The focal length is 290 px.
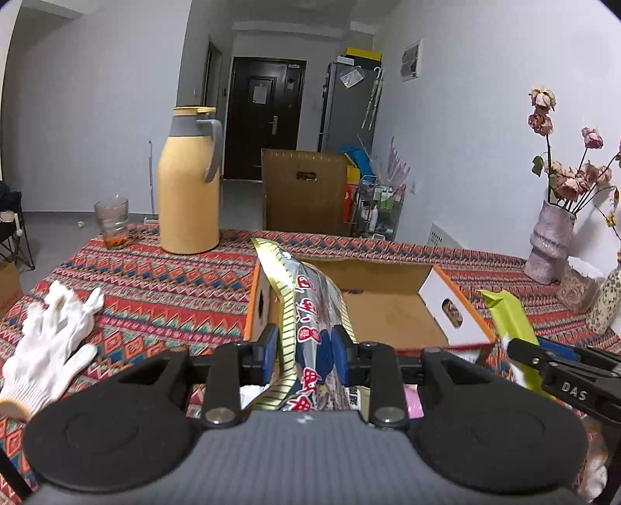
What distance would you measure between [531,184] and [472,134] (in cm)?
52.0

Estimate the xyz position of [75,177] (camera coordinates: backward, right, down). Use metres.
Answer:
(-2.352, -2.544, -0.906)

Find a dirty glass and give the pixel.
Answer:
(113, 221)

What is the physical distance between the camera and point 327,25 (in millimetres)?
3288

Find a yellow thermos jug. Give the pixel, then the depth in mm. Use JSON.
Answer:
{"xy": [190, 182], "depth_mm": 528}

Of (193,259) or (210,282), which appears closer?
(210,282)

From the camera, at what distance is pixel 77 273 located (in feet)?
1.493

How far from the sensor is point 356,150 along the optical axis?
268.4 cm

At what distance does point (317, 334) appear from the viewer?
0.142 meters

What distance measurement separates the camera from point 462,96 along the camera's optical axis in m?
1.274

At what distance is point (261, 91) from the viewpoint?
4.146 meters

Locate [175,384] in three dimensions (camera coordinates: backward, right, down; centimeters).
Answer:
(-7.4, -3.9, 3.7)

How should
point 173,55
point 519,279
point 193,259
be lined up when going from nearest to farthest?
point 193,259 < point 519,279 < point 173,55

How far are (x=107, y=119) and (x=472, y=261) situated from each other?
317.7 centimetres

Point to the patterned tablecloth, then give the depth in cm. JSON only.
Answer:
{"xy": [155, 280], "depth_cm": 48.4}

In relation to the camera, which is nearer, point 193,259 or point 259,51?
point 193,259

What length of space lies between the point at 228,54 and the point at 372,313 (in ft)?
15.356

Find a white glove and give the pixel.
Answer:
(51, 345)

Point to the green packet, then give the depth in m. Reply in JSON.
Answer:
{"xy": [512, 330], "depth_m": 0.204}

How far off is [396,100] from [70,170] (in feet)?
11.322

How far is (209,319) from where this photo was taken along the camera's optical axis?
1.355ft

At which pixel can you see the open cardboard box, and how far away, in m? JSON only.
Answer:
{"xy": [388, 315], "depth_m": 0.480}

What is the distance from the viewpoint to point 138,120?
2220 mm
